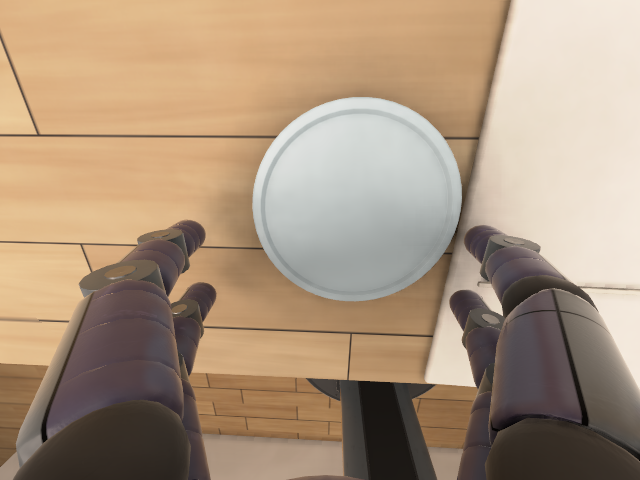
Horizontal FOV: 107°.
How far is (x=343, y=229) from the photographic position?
0.444 ft

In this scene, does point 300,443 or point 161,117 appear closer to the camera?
point 161,117

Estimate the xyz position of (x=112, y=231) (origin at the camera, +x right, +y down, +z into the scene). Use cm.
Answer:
(-16.3, -0.7, 18.6)

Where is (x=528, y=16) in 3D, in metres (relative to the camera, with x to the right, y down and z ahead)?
(0.107, -0.115, 0.121)

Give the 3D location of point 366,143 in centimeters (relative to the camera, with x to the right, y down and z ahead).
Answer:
(2.3, -4.8, 11.8)

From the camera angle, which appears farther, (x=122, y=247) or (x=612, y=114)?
(x=122, y=247)

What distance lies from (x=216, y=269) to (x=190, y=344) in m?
0.09

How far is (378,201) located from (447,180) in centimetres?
3.6

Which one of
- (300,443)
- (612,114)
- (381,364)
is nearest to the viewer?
(612,114)

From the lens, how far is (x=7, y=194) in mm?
179

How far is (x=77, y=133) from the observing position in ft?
0.53

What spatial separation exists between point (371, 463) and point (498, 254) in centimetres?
76.3

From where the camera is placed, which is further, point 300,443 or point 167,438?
point 300,443

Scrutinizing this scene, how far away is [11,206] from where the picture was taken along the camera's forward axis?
182mm

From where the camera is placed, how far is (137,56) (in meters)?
0.14

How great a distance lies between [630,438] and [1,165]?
1.043 feet

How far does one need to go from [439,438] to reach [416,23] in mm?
1943

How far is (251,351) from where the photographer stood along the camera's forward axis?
224 millimetres

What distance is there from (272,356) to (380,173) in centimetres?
19.4

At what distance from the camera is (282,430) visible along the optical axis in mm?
1452

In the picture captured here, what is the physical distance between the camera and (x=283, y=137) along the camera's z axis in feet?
0.39

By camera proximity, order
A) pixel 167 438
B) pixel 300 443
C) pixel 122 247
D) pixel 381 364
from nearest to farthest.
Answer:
1. pixel 167 438
2. pixel 122 247
3. pixel 381 364
4. pixel 300 443

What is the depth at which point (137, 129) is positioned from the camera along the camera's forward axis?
0.517ft
